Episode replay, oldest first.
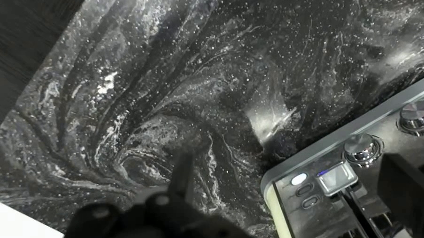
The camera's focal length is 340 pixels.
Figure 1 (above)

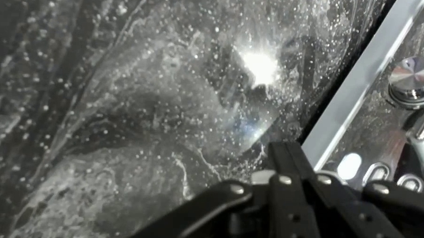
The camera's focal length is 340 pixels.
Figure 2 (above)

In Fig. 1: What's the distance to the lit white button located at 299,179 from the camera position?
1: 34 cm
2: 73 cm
1
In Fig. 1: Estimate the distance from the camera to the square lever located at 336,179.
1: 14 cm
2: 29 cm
2
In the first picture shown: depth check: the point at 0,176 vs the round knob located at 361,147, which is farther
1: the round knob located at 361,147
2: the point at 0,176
2
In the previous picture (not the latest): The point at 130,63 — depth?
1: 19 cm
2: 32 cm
2
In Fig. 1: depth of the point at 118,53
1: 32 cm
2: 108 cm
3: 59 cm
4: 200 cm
1
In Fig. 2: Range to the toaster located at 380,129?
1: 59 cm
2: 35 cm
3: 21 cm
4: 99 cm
3
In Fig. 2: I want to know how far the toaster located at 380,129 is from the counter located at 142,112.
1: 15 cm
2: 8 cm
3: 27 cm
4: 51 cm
1
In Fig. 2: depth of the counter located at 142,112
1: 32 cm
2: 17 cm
2
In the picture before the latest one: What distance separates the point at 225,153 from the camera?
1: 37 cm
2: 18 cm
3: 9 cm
1
